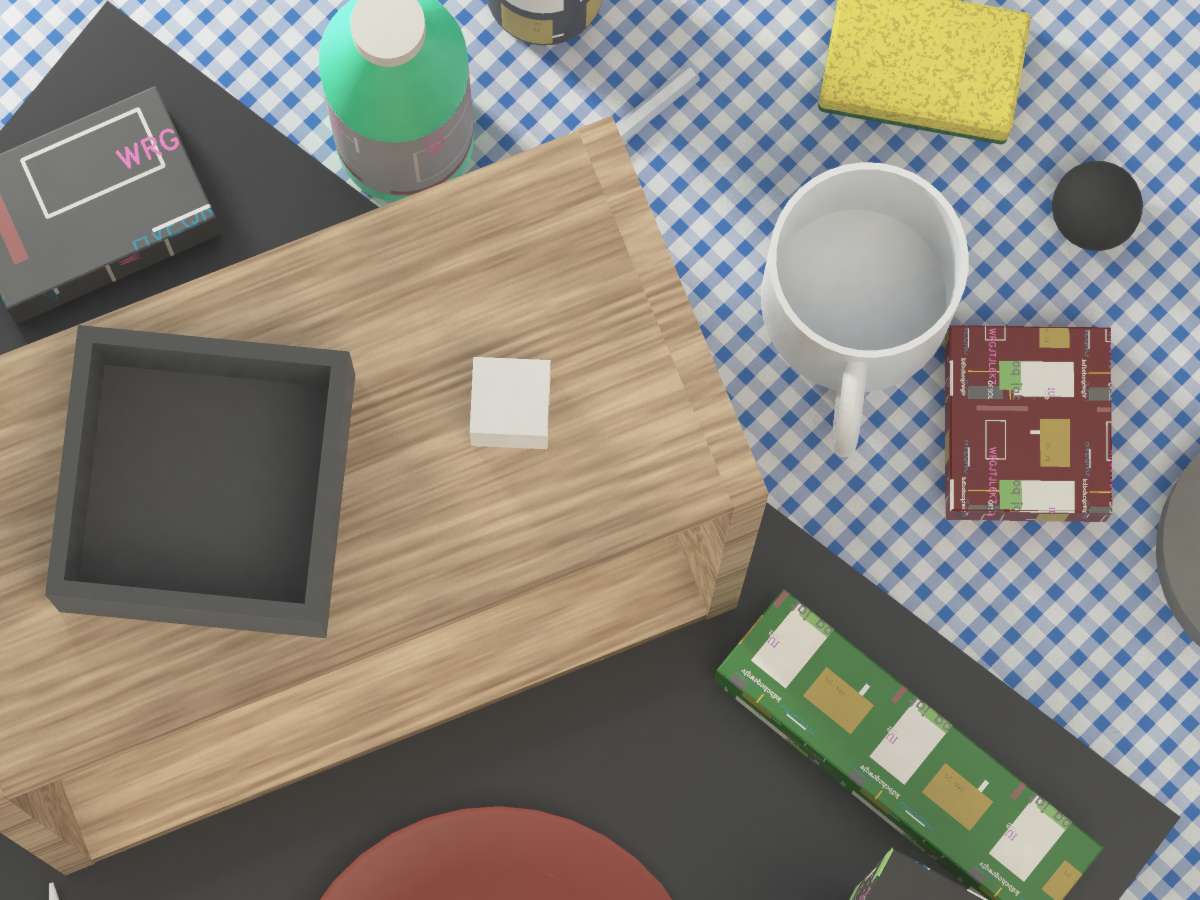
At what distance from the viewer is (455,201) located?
5.260 ft

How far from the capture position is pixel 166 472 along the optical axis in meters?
1.582

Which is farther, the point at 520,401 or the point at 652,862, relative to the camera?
the point at 652,862

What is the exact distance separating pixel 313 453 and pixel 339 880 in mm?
317

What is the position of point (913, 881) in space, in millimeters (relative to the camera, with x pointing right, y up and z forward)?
(120, -166, 1654)

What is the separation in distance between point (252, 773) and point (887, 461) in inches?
12.22

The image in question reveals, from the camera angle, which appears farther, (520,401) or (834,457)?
(834,457)

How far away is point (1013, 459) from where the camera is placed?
73.82 inches

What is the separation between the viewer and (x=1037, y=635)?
1.888 metres

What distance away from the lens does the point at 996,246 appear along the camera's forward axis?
1.918 meters

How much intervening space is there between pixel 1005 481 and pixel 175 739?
0.376 meters

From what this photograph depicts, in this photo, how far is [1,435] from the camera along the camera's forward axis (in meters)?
1.587

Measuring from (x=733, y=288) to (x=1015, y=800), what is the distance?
0.862ft

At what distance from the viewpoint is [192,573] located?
1575 mm

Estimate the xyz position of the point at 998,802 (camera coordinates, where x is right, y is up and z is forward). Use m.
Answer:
(0.169, -0.150, 1.833)

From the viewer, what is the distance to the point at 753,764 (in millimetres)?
1875

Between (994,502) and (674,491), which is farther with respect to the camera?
(994,502)
